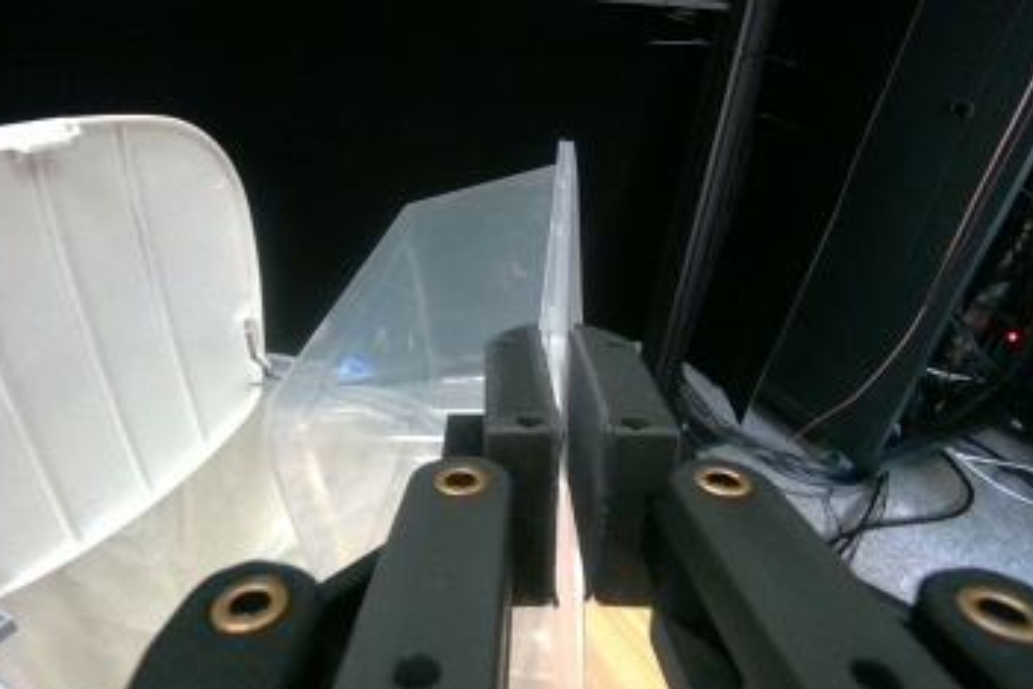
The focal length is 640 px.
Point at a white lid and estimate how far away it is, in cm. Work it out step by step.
Position in the image: (63, 292)
Endpoints: (64, 119), (64, 560)
Span in the image = 560 - 119 = 441 px
Real span ≈ 15.9 cm
Depth = focal length * real span / span in the image = 640 * 15.9 / 441 = 23.1 cm
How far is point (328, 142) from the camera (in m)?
1.13
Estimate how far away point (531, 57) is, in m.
1.19
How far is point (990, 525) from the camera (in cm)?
150.9
